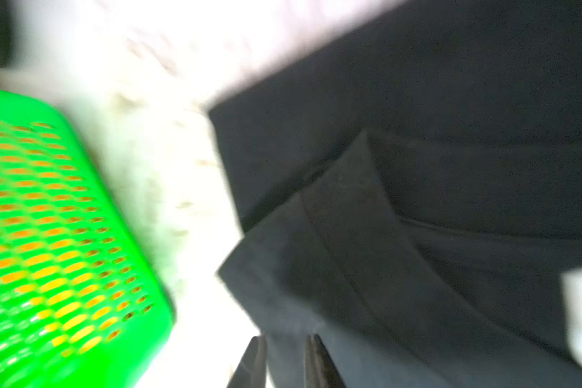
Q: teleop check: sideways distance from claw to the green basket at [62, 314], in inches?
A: 4.7 left
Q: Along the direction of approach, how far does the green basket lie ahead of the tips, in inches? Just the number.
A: 1.1
